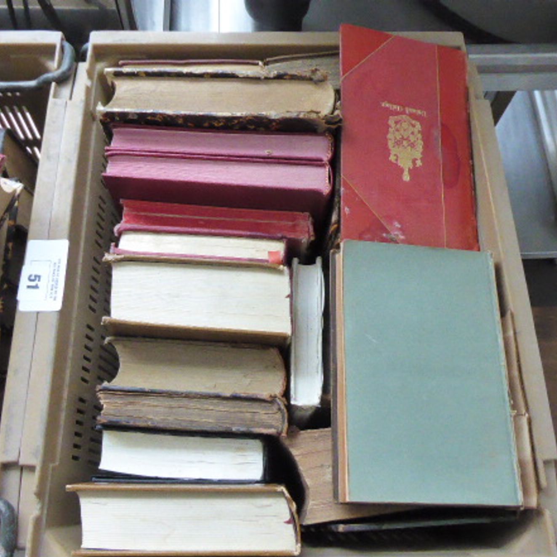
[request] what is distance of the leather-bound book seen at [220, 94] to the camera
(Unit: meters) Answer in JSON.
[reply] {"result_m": 0.628}
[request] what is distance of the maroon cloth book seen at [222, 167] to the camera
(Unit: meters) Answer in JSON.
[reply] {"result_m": 0.613}
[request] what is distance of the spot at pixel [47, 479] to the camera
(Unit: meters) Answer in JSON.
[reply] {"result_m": 0.532}
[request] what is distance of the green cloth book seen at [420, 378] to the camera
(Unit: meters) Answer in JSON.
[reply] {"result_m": 0.552}
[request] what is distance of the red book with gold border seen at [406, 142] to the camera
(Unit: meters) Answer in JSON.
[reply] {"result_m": 0.637}
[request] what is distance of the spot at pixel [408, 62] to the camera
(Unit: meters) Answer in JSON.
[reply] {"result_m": 0.661}
